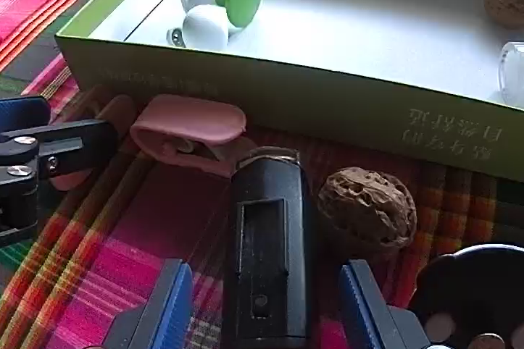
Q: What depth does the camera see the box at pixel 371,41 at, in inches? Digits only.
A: 8.1
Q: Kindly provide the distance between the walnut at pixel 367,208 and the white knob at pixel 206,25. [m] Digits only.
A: 0.116
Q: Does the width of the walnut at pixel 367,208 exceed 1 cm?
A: yes
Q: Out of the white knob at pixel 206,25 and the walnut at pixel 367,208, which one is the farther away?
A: white knob
